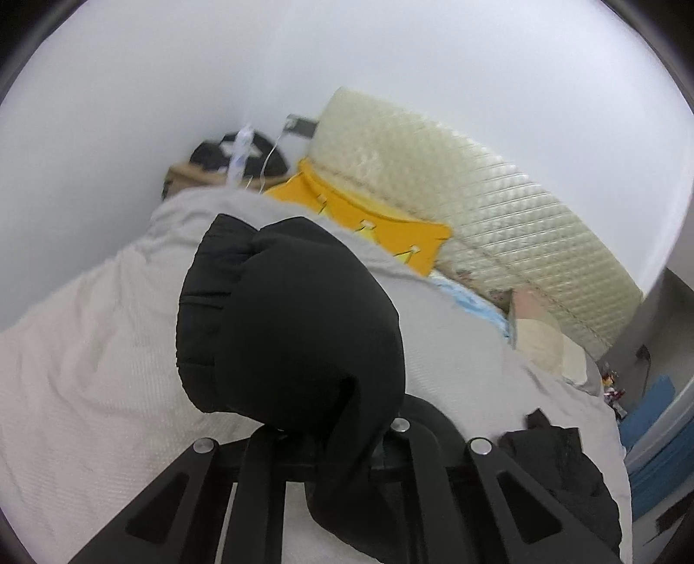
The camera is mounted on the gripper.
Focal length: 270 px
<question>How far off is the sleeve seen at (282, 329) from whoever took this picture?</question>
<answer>Looks like 74 mm.</answer>
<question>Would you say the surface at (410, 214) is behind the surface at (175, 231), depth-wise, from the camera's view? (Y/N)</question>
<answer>Y</answer>
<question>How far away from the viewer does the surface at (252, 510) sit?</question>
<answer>It's roughly 44 mm from the lens.</answer>
